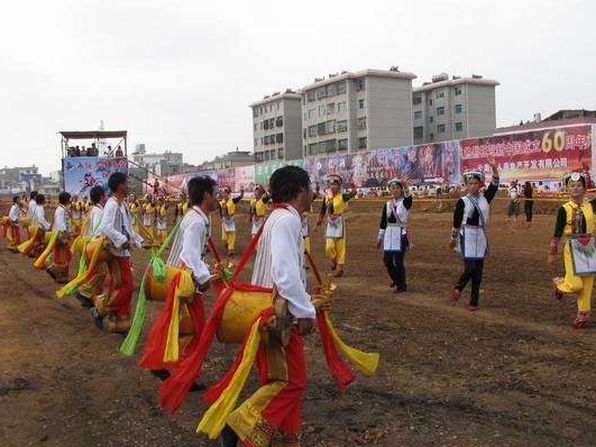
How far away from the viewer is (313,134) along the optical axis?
73.2m

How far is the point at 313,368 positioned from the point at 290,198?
2.63m

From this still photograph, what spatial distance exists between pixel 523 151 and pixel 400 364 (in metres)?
24.3

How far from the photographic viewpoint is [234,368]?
3601 mm

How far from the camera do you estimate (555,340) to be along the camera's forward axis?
6.45 meters

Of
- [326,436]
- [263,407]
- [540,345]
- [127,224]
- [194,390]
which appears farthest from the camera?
[127,224]

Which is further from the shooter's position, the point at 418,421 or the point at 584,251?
the point at 584,251

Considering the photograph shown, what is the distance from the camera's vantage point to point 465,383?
523 cm

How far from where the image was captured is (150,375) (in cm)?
582

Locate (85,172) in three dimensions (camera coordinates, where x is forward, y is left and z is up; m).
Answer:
(22.63, 8.32, 2.00)

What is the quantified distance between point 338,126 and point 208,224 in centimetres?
6543

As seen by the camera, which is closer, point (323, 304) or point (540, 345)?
point (323, 304)

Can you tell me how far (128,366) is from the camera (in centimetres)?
615

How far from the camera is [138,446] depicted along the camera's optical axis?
13.7 feet

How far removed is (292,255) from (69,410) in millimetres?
2784

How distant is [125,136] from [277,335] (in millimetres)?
22807

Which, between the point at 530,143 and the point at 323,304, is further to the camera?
the point at 530,143

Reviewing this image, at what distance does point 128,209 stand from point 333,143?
209 feet

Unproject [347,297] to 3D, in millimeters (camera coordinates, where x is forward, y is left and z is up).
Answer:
(9628, -822, -1225)

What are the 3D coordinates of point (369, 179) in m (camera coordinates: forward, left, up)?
(38.06, -4.72, 2.91)

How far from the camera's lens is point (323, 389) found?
17.2 ft

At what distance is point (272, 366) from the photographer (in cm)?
364

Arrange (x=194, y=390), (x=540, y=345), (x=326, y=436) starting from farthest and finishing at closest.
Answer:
(x=540, y=345)
(x=194, y=390)
(x=326, y=436)
